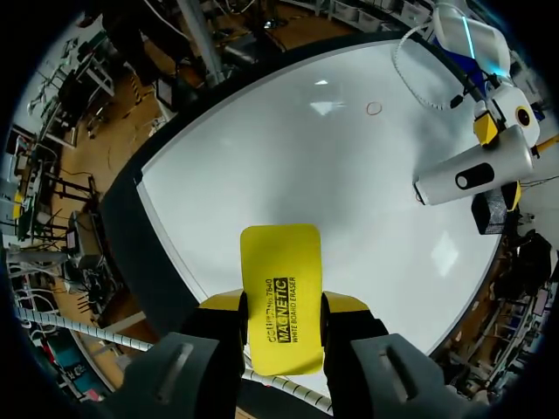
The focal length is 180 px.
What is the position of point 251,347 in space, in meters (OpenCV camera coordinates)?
(-0.019, 0.081, 0.088)

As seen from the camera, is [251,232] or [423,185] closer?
[251,232]

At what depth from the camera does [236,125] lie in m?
0.240

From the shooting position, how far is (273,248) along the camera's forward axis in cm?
9.8

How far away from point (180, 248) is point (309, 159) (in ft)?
0.692

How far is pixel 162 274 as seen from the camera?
21.9cm

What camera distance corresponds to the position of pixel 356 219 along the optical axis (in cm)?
22.0

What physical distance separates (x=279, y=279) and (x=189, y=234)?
0.179 m

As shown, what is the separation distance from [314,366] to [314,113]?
0.287m

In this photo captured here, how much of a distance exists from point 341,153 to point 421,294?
246 mm

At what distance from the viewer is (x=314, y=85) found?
0.807ft

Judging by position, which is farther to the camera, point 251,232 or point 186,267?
point 186,267

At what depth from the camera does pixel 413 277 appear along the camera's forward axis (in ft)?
0.681

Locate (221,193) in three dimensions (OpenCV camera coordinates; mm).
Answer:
(-81, -26, 228)

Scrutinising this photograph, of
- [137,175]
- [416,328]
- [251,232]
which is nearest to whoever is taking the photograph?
[251,232]

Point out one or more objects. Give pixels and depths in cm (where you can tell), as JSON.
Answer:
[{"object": "eraser", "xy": [279, 298], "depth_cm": 9.2}, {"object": "probe", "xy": [476, 170]}]

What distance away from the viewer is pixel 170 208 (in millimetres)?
227

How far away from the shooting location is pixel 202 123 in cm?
24.2
